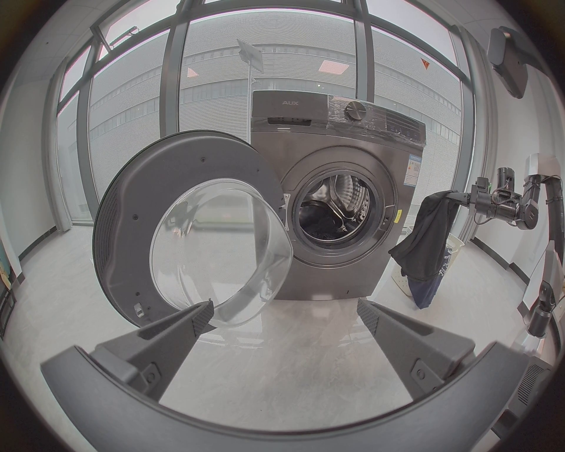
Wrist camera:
Next: depth of pixel [393, 111] minus depth of pixel [387, 322]. Answer in m.
Along the optical axis, pixel [393, 111] is offset behind pixel [387, 322] by 0.278 metres.
Depth-wise, which is further back, pixel [254, 270] or pixel [350, 281]?
Given pixel [254, 270] and pixel [350, 281], the farther one from the lens is pixel [350, 281].
Report the depth value at pixel [395, 150]. Answer in m.
The camera sees pixel [395, 150] at a depth of 0.391 metres.
I need to know: is pixel [265, 340] over 0.8 metres from the camera? Write 1 for yes and 0 for no.
0
is pixel [163, 273] further away than 0.1 metres from cam
Write 1 for yes and 0 for no.
1
